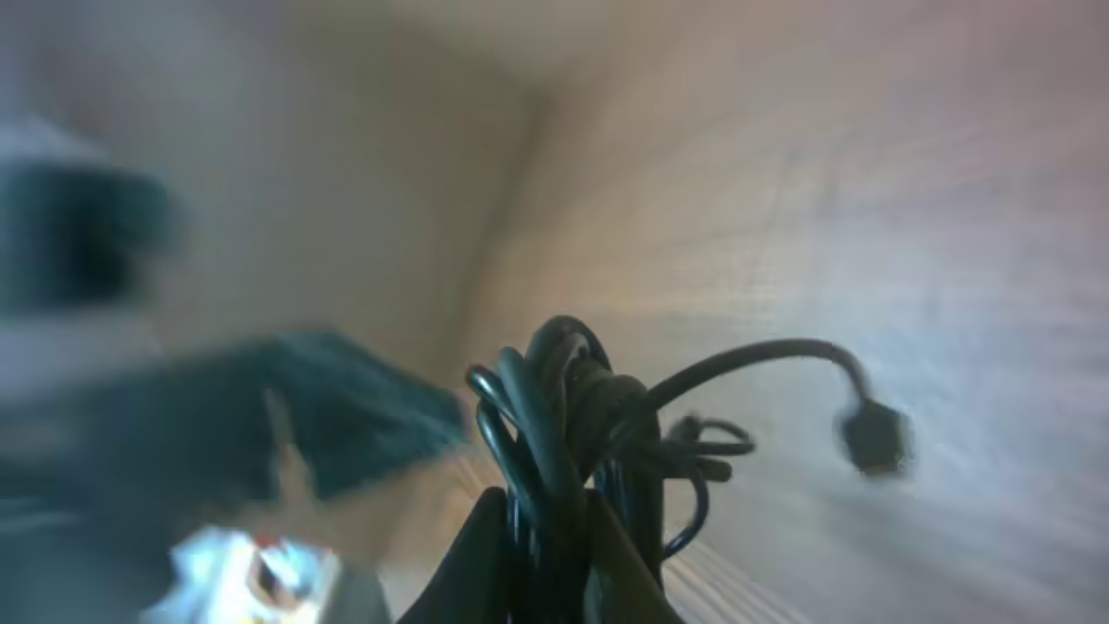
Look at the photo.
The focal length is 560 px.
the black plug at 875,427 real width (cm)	2.3
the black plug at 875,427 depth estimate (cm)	22.1
